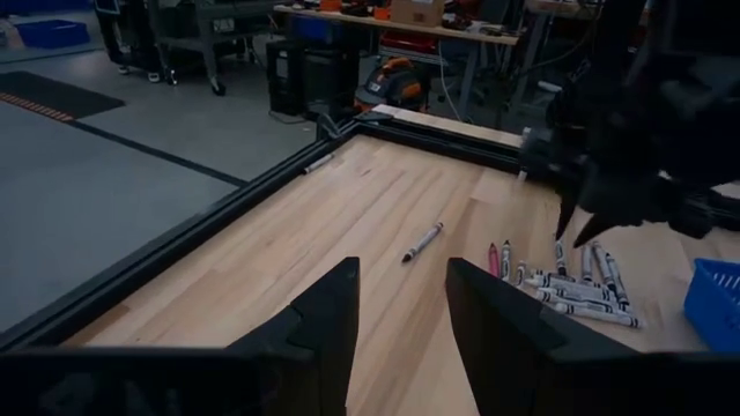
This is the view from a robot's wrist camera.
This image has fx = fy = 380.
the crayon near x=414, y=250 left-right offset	3.8 centimetres right.
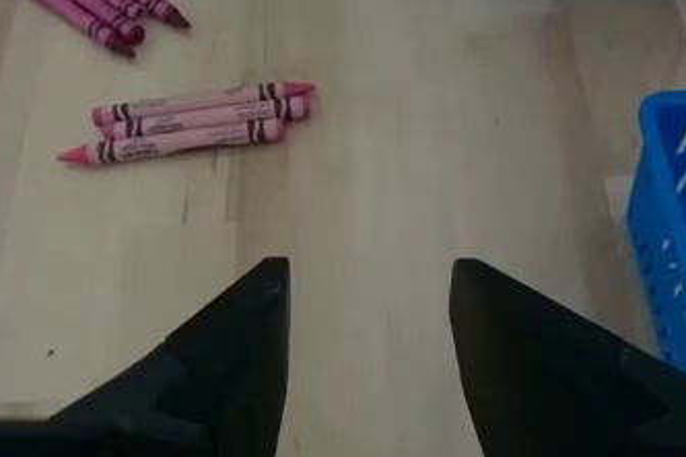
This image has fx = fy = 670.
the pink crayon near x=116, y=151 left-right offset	9.0 centimetres left.
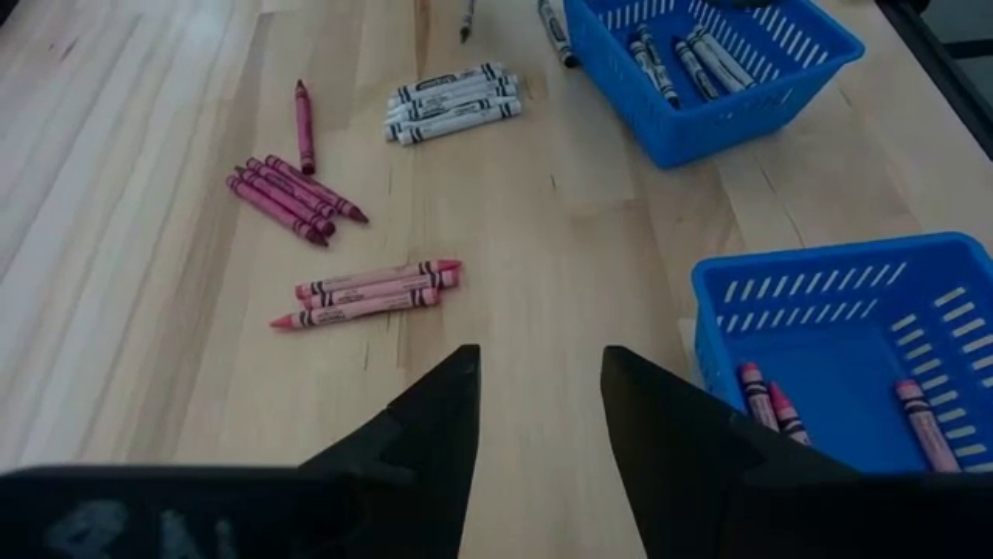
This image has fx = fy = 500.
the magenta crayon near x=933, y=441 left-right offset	17.0 centimetres right.
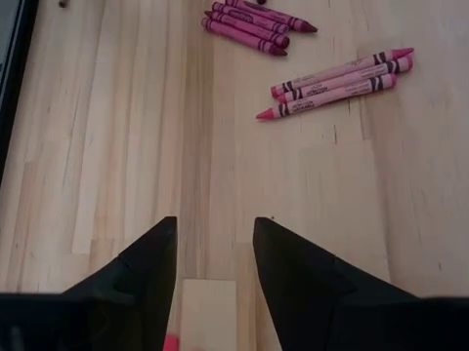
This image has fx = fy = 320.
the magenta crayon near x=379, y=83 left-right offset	11.3 centimetres right.
